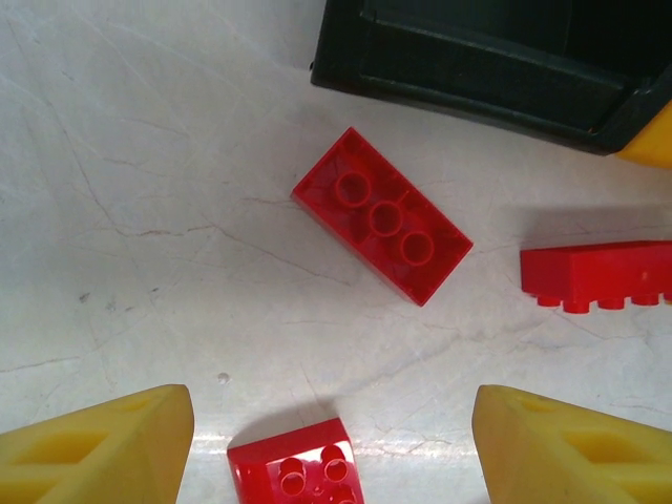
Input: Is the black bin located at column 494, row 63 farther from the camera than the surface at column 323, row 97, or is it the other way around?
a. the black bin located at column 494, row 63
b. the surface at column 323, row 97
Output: b. the surface at column 323, row 97
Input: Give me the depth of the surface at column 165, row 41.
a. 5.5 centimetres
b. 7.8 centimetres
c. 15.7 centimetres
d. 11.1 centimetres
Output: c. 15.7 centimetres
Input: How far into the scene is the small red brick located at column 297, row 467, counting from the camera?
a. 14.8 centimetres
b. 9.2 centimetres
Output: a. 14.8 centimetres
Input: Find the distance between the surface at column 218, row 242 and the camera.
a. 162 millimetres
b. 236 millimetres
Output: a. 162 millimetres
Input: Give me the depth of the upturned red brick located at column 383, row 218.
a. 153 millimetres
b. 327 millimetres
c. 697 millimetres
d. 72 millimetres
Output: a. 153 millimetres
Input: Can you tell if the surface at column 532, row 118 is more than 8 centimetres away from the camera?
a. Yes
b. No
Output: a. Yes
